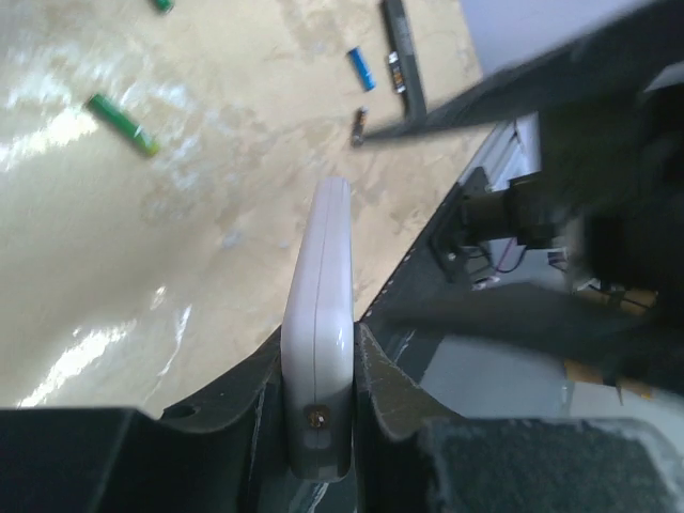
How far into the scene is the surface at (x=197, y=74), counting from the camera, in cm?
28.9 centimetres.

Can you tell how far the surface at (x=480, y=34) is from the camera, in cm?
66.4 centimetres.

Roughly how far is the surface at (x=480, y=34) from the surface at (x=622, y=126) in the actual scene, in cm?
63.0 centimetres.

What's the z-distance of the surface at (x=622, y=126) from the camera, in cm?
13.5 centimetres.

Is the surface at (x=231, y=317) further back in the scene than the surface at (x=136, y=376)? (Y/N)
Y.

